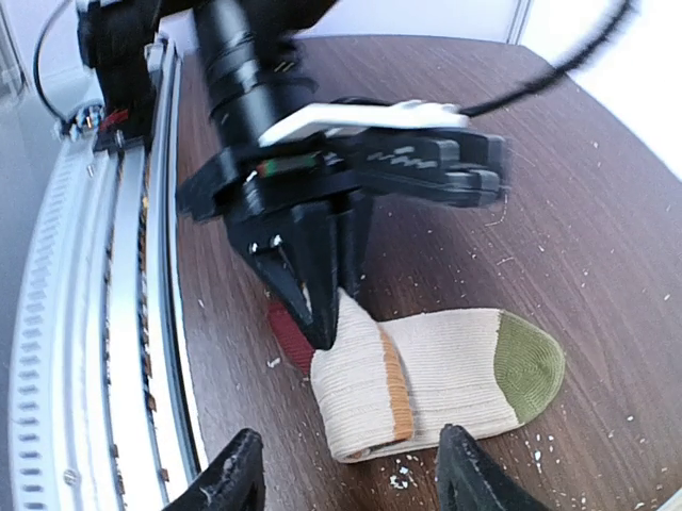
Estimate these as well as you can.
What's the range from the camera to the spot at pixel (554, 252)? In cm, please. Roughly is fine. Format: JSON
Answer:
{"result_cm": 28}
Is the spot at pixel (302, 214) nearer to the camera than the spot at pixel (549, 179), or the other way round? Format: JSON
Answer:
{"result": "spot at pixel (302, 214)"}
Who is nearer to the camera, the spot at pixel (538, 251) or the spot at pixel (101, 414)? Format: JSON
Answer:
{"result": "spot at pixel (101, 414)"}
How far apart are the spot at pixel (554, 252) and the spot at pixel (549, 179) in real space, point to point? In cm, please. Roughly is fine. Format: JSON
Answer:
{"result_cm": 11}
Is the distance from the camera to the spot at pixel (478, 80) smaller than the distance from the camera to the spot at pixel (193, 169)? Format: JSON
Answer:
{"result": false}
